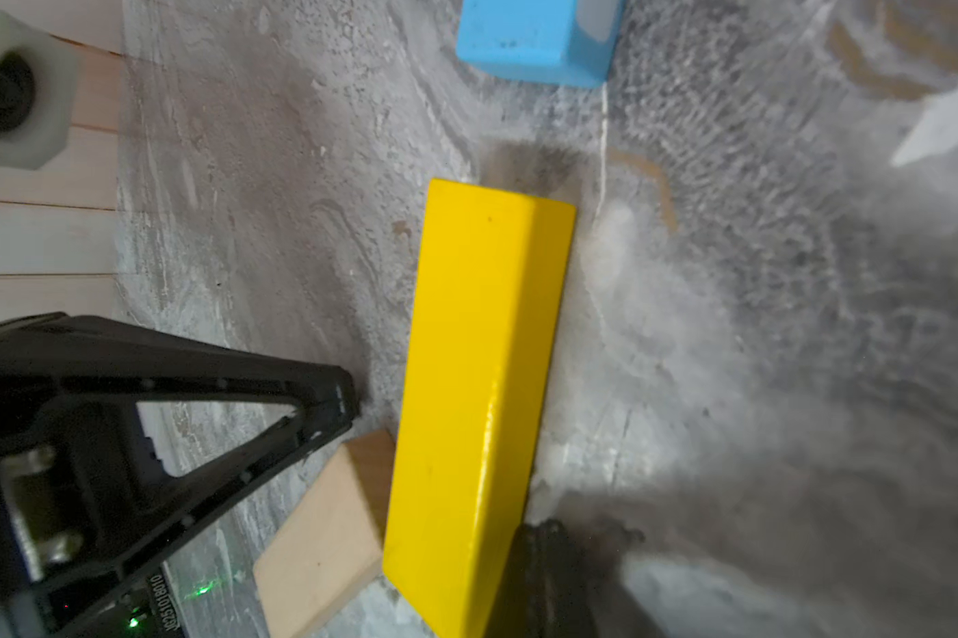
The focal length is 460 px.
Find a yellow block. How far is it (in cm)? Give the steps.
Pixel: (493, 258)
Endpoints: (432, 627), (503, 192)
Size in the image = √((503 - 432)² + (627 - 192)²) = 441 px
Actual size ≈ 8.3 cm
Distance from the camera = focal length × actual size / size in the image = 460 × 8.3 / 441 = 8.7 cm
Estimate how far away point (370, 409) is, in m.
0.139
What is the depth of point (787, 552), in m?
0.069
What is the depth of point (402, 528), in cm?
9.8
